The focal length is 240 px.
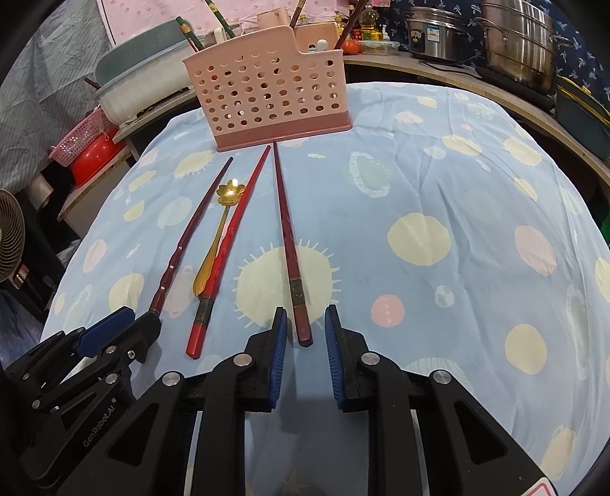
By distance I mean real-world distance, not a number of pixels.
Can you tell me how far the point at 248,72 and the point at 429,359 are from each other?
12.04 inches

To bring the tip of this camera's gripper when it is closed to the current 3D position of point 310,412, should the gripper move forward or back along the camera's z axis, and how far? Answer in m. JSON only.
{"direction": "back", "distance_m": 0.032}

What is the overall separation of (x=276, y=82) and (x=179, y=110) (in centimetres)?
53.7

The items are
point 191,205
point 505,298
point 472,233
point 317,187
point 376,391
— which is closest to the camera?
point 376,391

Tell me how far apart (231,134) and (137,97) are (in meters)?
0.585

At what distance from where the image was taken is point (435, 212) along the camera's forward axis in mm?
159

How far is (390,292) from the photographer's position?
0.426 feet

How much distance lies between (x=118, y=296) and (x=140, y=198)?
0.527ft

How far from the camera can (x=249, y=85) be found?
8.41 inches

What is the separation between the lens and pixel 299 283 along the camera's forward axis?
141 millimetres

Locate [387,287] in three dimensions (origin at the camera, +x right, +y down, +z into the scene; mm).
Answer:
(47, 18, 132)

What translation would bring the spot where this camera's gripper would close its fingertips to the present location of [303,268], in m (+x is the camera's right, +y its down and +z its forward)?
(-0.003, -0.029, 0.021)

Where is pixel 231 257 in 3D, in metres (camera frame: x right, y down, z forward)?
(-0.054, 0.001, 0.165)

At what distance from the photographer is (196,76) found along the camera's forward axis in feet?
0.656

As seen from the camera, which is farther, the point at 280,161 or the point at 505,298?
the point at 280,161

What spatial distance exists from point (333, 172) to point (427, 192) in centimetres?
8.6

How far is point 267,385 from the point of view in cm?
6.6

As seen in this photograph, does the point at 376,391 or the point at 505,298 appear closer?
the point at 376,391

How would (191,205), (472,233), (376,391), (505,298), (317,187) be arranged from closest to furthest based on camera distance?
1. (376,391)
2. (505,298)
3. (472,233)
4. (317,187)
5. (191,205)

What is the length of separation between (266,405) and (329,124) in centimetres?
29.0

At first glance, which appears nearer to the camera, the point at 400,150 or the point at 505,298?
the point at 505,298

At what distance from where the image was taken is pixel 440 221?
0.503 feet

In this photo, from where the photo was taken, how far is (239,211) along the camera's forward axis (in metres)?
0.192

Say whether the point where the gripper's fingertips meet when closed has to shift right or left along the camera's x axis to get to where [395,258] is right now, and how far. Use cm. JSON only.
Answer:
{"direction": "right", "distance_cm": 5.5}

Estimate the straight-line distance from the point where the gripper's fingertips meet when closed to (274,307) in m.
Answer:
0.022

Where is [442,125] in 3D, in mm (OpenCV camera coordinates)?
(180, -174, 242)

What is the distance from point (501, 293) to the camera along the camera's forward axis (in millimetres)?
111
